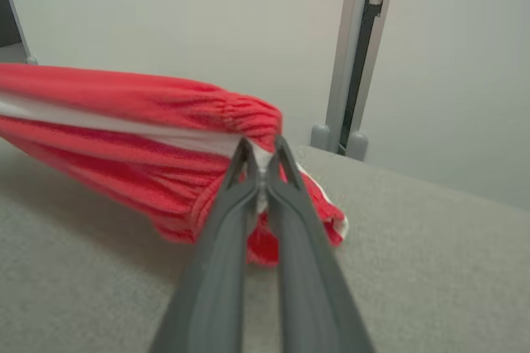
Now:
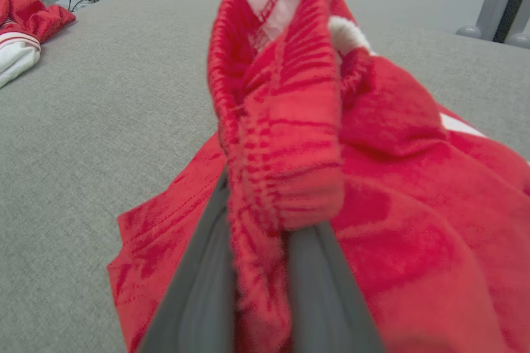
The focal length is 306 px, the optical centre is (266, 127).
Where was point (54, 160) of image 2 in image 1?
out of view
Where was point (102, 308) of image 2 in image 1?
out of view
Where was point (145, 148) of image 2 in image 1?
out of view
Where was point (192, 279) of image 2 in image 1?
on the gripper
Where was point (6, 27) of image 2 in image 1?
out of view
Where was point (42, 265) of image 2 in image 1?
out of view
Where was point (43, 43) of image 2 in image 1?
out of view
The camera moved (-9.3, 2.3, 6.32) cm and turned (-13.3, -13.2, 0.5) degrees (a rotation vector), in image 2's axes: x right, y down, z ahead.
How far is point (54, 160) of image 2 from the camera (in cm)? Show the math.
Match in image 1: out of view, so can't triangulate
Depth by eye ≈ 21.1 cm
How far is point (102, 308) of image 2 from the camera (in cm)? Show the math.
Match in image 1: out of view, so can't triangulate
Depth by eye ≈ 13.7 cm
